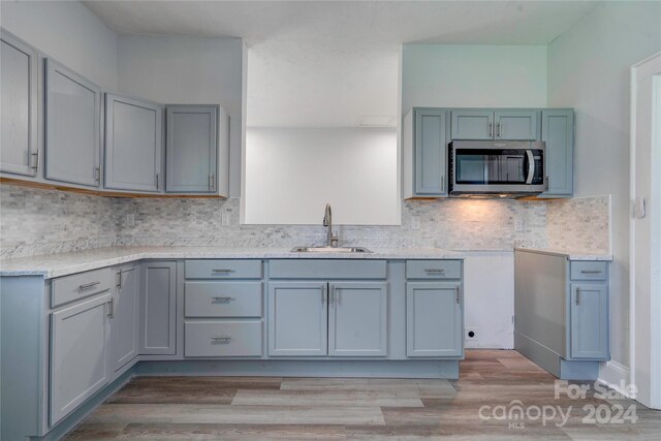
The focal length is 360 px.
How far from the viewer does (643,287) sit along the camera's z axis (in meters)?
2.23

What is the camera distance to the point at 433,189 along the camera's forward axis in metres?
2.88

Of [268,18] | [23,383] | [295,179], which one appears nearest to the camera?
[23,383]

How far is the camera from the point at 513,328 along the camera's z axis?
126 inches

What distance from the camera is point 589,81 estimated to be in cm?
271

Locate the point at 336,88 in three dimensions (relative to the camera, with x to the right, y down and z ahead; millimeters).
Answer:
(68, -1572, 4266)

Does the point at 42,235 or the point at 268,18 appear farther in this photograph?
the point at 268,18

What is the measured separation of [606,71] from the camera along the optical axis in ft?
8.34

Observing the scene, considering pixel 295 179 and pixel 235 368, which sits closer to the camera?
pixel 235 368

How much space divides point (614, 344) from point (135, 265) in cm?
332

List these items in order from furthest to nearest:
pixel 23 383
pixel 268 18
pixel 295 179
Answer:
1. pixel 295 179
2. pixel 268 18
3. pixel 23 383

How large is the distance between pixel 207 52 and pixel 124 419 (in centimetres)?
282

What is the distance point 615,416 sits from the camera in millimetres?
2084

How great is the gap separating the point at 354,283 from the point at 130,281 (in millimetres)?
1528

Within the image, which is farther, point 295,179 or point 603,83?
point 295,179

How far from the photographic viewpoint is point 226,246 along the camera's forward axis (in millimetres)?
3080

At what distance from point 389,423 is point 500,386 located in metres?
0.95

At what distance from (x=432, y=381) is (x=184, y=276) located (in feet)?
6.27

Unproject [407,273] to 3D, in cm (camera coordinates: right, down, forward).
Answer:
(55, 38, 257)

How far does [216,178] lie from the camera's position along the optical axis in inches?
113

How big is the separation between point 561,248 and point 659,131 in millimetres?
1103

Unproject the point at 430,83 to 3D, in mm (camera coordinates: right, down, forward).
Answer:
(891, -1228, 3207)

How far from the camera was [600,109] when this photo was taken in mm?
2602
